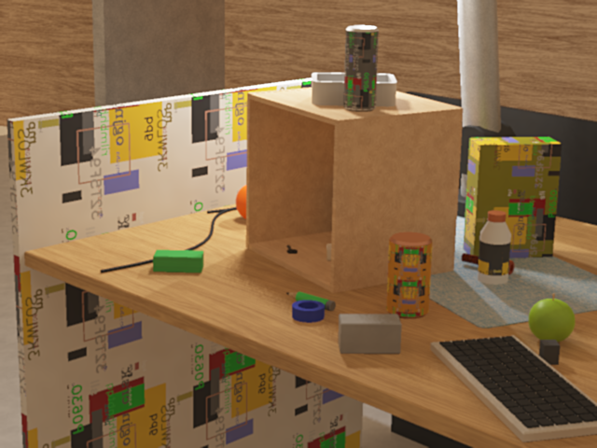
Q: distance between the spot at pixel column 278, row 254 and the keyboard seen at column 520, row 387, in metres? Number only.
0.67
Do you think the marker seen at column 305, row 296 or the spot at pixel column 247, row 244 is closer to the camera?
marker seen at column 305, row 296
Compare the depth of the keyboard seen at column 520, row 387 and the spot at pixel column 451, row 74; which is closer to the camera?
keyboard seen at column 520, row 387
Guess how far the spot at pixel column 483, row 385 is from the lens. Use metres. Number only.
1.52
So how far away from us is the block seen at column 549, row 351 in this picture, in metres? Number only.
1.62
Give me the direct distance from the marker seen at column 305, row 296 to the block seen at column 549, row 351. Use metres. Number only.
0.41
